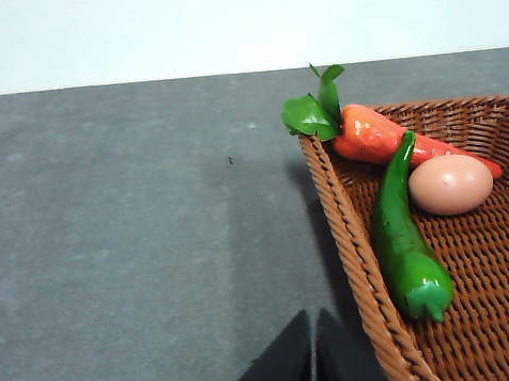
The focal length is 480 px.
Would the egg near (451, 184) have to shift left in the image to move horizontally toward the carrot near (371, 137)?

Yes

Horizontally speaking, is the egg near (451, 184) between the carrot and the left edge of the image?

No

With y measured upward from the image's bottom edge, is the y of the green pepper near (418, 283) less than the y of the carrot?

Yes

